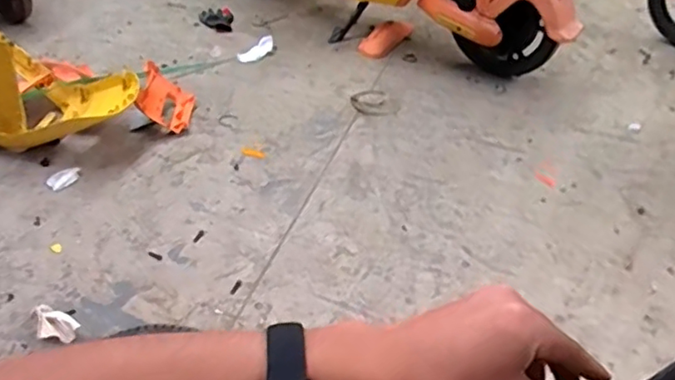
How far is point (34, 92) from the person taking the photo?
1505 mm

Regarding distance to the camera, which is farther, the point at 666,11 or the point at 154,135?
the point at 666,11

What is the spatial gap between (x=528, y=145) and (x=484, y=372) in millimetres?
1489

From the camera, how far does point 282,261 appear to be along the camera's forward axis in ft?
4.328

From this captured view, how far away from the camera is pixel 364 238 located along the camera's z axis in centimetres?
140.4

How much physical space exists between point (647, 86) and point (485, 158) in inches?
29.53

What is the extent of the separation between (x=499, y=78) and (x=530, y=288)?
94.7cm

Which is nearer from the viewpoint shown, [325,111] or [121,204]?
[121,204]

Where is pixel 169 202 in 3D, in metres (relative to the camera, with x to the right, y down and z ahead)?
(-0.414, 0.030, 1.416)

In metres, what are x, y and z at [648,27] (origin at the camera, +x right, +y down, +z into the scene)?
(1.127, -0.594, 2.360)

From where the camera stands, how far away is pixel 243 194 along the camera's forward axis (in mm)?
1484

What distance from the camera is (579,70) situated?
2.129 m

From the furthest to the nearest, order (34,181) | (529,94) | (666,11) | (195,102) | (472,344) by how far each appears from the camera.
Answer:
(666,11) → (529,94) → (195,102) → (34,181) → (472,344)

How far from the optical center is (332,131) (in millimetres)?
1730

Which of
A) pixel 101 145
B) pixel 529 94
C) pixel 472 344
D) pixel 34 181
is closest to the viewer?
pixel 472 344

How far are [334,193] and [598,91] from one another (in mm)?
1017

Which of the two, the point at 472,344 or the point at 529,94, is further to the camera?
the point at 529,94

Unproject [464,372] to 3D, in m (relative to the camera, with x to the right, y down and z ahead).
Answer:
(0.070, 0.102, 0.337)

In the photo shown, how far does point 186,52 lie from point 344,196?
891mm

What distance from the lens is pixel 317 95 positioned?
1.886 metres

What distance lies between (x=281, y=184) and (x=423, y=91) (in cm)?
66.7

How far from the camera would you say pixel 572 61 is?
2.163 metres

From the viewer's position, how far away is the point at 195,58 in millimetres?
1977
